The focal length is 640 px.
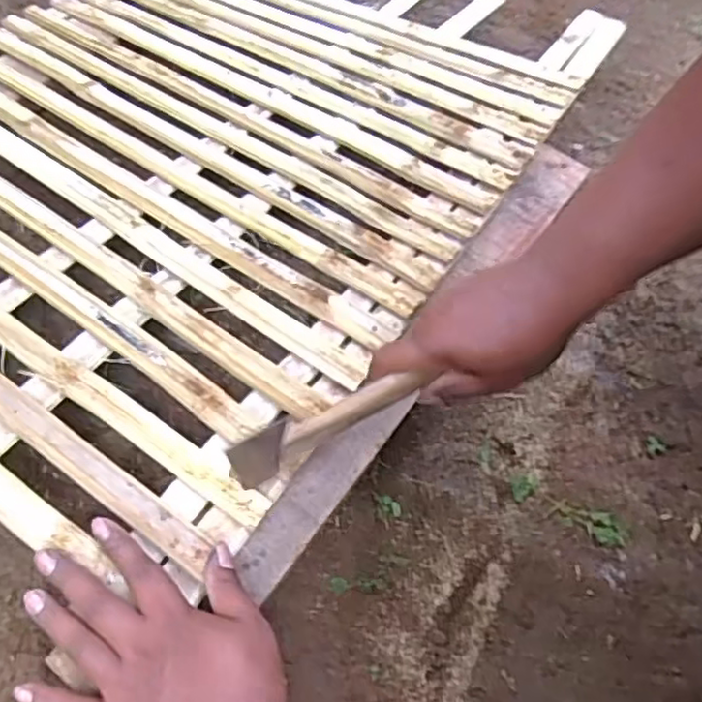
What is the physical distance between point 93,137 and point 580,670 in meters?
0.650

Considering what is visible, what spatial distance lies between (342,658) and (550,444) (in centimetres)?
26.7

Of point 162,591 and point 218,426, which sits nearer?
point 162,591

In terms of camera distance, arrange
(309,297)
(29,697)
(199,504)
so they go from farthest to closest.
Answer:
(309,297), (199,504), (29,697)

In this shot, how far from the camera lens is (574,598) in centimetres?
54.1

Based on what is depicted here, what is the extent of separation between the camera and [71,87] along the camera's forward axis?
702 mm

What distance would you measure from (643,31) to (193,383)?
100.5 centimetres

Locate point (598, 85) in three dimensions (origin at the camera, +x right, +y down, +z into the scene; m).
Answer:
(0.341, -0.383, 0.991)

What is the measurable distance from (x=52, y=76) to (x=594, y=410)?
0.692m

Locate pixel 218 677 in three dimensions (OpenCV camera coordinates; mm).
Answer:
(-75, 177, 352)

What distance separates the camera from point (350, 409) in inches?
17.73

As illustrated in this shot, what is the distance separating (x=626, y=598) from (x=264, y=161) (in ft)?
1.667

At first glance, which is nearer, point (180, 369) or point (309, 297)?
point (180, 369)

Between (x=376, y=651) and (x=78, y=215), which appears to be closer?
(x=376, y=651)

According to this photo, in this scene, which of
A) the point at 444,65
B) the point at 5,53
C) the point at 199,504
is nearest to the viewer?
the point at 199,504

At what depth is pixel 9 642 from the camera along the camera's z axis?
0.414 meters

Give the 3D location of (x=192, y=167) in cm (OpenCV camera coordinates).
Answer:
(-17.1, -19.5, 65.5)

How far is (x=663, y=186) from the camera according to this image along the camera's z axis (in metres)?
0.387

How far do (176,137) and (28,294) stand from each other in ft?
0.842

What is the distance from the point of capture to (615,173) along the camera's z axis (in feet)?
1.327

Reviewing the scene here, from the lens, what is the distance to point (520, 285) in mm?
436

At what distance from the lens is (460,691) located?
478 mm

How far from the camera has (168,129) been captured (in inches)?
26.95
